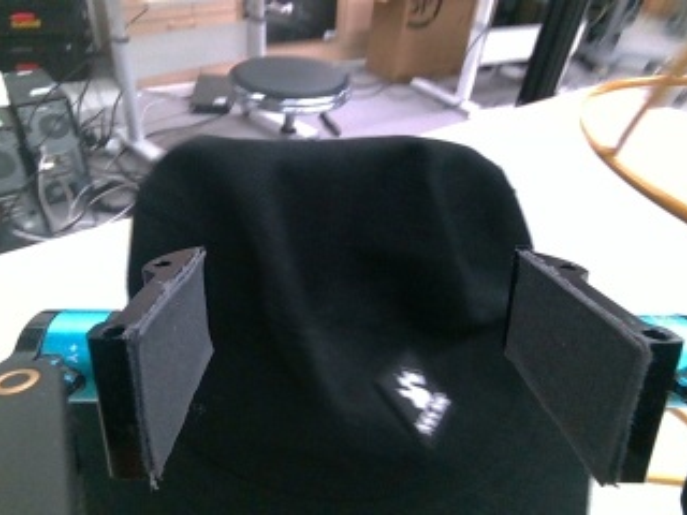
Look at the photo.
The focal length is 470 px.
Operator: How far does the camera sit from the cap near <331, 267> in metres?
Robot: about 0.17m
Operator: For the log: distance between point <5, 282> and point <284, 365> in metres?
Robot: about 0.30m
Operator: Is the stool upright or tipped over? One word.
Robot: Upright
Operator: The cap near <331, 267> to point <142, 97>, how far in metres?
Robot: about 2.39m
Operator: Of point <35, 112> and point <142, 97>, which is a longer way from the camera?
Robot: point <142, 97>
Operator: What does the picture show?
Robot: A soft black fabric item, which looks like a hat, sits between two gripper jaws over a white table, with a stool and equipment in the background.
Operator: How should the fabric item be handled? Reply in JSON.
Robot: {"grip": "gentle pinch on a fold of the fabric", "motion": "lift slowly", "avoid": "pulling on the sewn label"}
